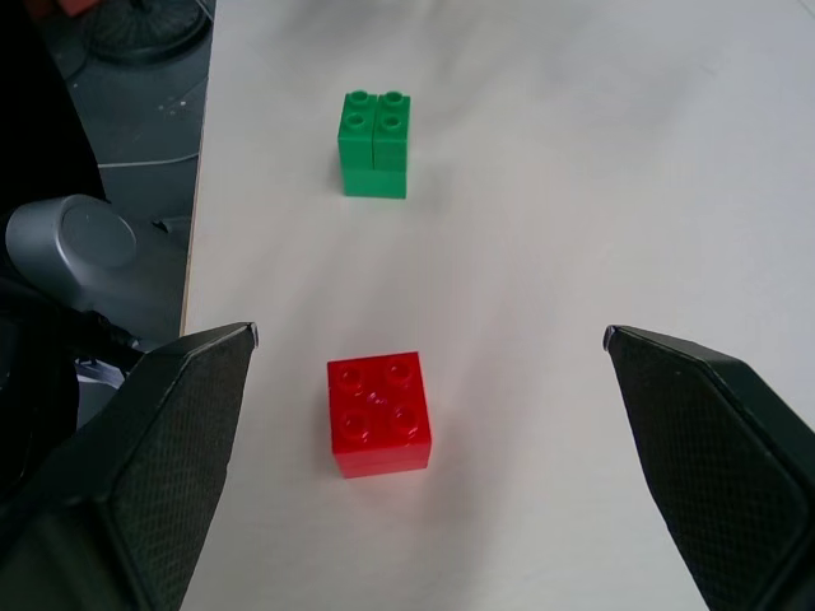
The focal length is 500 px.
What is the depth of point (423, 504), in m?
0.177
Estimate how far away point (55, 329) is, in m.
0.331
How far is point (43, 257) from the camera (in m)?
0.351
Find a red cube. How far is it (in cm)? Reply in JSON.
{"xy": [377, 406], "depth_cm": 15.7}
